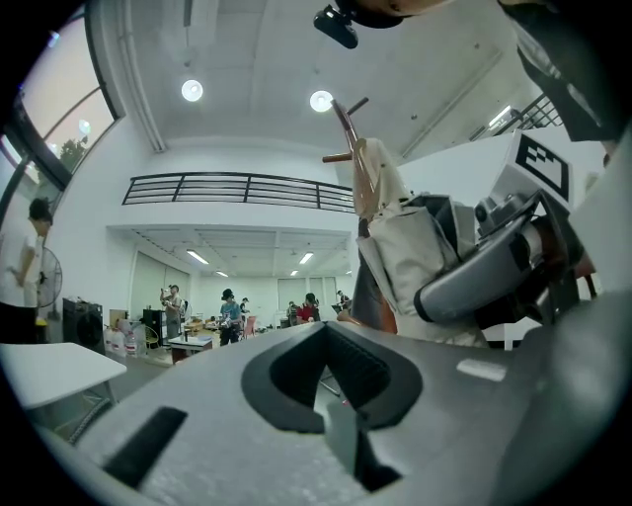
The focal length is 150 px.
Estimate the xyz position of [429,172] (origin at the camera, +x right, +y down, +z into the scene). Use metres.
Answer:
(1.865, -1.347, 2.058)

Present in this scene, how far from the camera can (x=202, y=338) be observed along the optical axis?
1890 mm

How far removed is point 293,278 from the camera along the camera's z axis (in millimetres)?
6415

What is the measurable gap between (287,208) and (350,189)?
1.720m

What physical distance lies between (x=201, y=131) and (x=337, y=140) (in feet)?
11.862

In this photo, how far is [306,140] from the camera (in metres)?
3.447

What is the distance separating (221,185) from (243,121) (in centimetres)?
194.5

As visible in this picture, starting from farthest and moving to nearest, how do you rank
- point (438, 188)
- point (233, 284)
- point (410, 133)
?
point (233, 284), point (410, 133), point (438, 188)

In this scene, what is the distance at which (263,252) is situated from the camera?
12.135 ft

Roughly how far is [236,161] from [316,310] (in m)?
3.560

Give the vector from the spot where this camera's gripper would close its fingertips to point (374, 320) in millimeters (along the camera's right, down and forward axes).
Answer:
(80, 61, 112)

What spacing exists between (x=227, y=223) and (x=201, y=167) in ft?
6.086

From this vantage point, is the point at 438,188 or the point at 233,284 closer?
the point at 438,188

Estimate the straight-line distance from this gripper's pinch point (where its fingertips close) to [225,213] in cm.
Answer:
271.8

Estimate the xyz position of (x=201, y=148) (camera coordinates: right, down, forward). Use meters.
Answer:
(-2.942, -2.536, 2.688)

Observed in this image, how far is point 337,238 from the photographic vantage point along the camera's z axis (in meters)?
3.387

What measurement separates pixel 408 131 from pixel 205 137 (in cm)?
607.7

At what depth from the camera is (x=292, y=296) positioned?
6.160 metres

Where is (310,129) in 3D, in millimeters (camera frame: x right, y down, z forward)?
(-267, -3249, 3364)

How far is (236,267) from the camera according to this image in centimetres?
482.9

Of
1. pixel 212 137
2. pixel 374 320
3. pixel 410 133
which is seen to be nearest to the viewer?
pixel 374 320

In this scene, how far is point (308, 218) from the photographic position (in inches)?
105.47

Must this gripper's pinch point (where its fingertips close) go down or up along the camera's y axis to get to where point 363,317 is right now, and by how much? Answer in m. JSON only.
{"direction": "down", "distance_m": 0.058}

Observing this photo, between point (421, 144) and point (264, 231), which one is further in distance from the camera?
point (421, 144)

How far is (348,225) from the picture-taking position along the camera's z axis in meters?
2.913

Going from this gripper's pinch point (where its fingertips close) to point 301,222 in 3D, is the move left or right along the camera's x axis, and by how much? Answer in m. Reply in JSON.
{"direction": "left", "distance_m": 0.341}

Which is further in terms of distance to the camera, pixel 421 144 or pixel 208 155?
pixel 421 144
